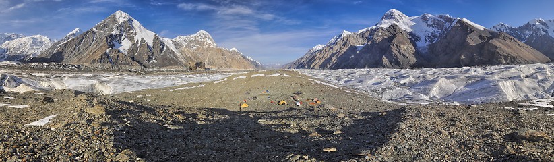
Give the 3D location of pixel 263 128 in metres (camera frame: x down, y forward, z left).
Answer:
(2.87, 16.36, 0.79)

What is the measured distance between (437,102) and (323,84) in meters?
15.9

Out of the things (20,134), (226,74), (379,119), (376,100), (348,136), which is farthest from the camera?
(226,74)

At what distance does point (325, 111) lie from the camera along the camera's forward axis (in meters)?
21.7

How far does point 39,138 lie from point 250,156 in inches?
288

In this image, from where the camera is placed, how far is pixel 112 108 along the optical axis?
15.0m

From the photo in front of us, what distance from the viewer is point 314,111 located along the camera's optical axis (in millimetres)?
21812

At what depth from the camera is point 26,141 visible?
881 cm

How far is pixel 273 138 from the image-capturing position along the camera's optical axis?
13914mm

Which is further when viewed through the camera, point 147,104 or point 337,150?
point 147,104

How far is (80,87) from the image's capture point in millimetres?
38094

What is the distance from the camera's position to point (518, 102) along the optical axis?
76.6 ft

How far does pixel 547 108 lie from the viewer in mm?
19359

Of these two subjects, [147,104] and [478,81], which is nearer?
[147,104]

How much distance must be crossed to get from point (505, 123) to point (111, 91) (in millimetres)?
39240

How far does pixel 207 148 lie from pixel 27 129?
6.65m

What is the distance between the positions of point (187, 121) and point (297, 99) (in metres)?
13.2

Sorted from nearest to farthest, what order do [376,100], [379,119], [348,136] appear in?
[348,136], [379,119], [376,100]

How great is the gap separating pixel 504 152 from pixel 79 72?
81.7 meters

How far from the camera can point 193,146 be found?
11727mm

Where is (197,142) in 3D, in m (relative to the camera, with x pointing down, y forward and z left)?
(2.80, 12.31, 3.63)

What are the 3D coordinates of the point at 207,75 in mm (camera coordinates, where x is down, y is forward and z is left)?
(-1378, 65250, 16620)

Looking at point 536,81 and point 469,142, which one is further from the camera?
point 536,81
